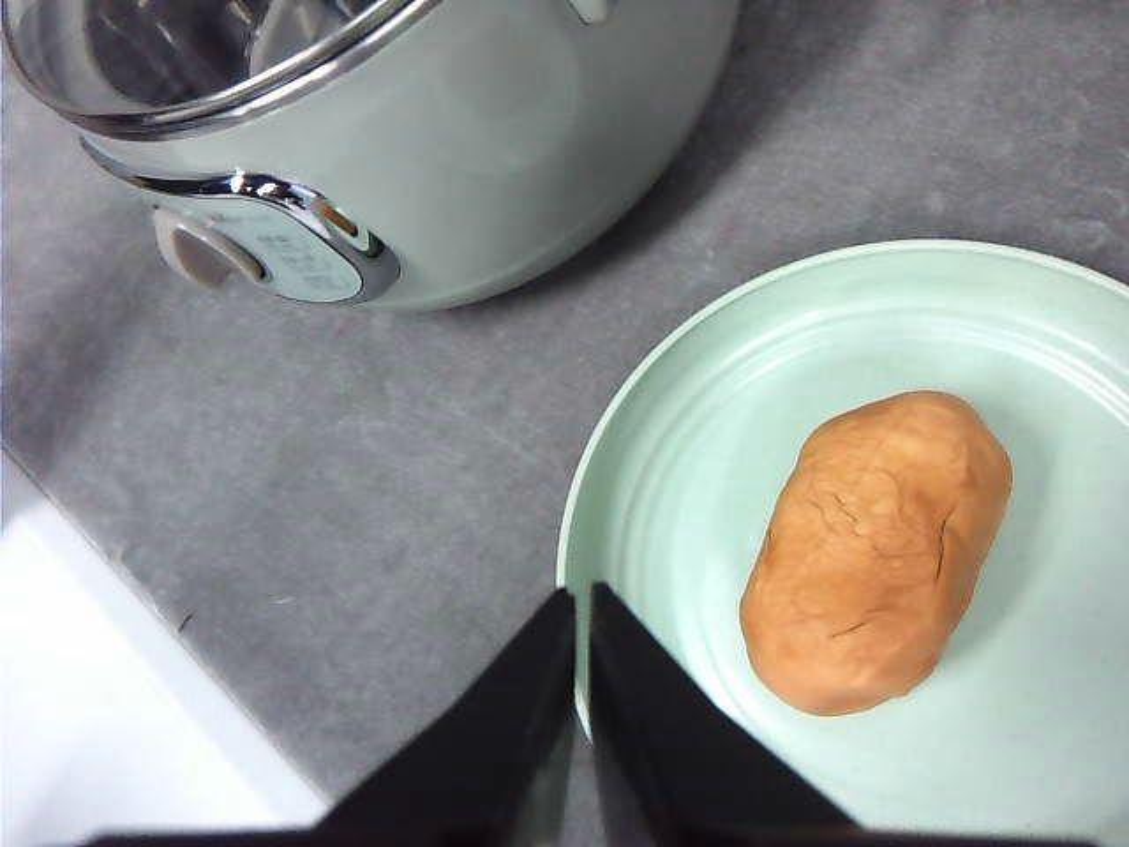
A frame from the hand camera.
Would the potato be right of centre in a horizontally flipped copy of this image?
no

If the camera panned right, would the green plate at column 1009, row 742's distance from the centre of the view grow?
no

